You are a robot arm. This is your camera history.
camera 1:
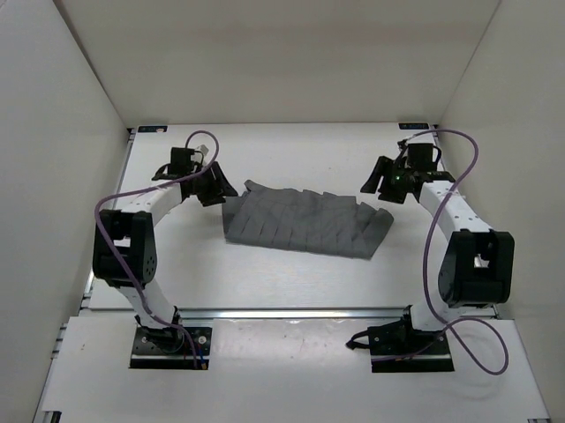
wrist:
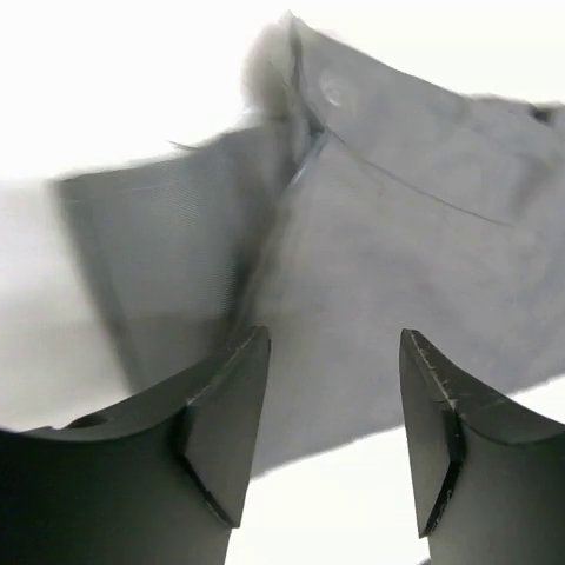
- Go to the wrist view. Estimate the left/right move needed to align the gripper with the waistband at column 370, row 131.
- right: 14 mm
